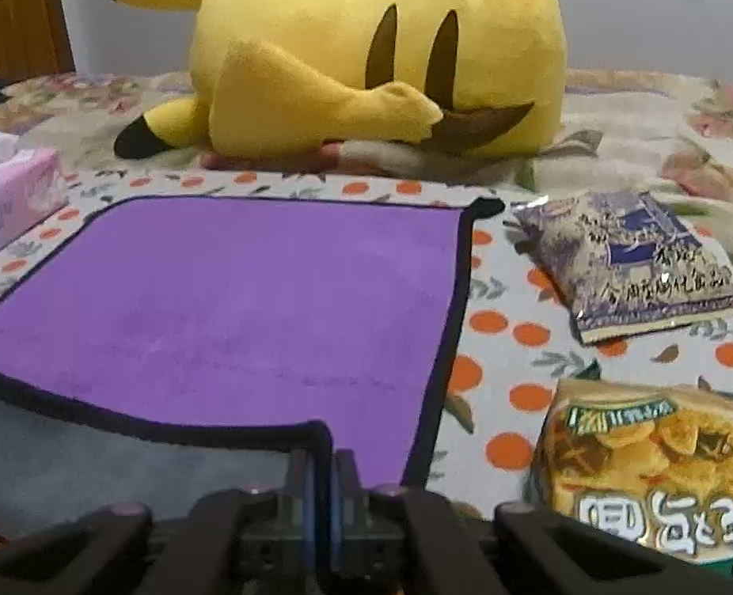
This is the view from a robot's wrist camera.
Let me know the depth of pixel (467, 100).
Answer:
484 mm
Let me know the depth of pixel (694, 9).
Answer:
1208 mm
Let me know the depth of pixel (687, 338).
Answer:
286 mm
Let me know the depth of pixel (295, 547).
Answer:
86 mm
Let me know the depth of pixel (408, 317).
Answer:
303 mm
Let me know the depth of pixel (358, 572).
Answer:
87 mm
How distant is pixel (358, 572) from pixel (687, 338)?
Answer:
267 mm
